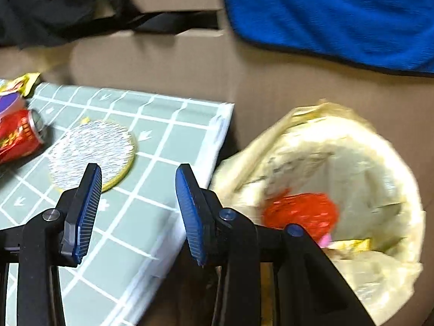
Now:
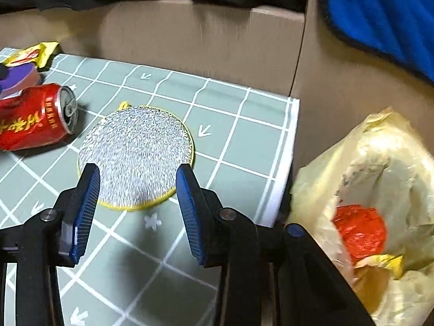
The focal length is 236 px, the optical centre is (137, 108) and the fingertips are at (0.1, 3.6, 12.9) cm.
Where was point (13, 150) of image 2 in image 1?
out of view
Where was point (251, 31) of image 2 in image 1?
[181, 52]
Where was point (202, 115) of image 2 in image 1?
[144, 124]
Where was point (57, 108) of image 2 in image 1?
[31, 125]
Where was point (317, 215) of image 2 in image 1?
[230, 196]
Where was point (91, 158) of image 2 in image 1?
[59, 162]
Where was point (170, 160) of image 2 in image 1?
[116, 160]
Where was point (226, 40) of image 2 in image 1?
[163, 61]
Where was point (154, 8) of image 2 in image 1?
[107, 41]
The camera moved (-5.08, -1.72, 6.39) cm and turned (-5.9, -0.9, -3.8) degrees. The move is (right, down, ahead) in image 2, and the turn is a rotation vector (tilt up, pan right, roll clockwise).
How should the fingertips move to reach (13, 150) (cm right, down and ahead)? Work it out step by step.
Same point in image 1: out of view, so can't triangulate
Depth by eye: about 23.2 cm
Right of the camera: about -13.7 cm
Down from the camera: about 4.6 cm
From the fingertips = (right, down, depth) - fingertips = (-13.7, 4.6, 23.2) - (0.1, 3.6, 12.9) = (-13.8, 1.0, 10.3) cm
Between the fingers? no
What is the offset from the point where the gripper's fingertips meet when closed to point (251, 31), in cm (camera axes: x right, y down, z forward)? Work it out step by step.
Same point in image 1: (181, 52)
Lens distortion: too large to triangulate
Depth by eye: about 20.4 cm
Right of the camera: about 11.3 cm
Down from the camera: about -7.6 cm
From the fingertips = (right, down, depth) - fingertips = (11.3, -7.6, 20.4) - (0.1, 3.6, 12.9) = (11.2, -11.2, 7.5) cm
Between the fingers? no
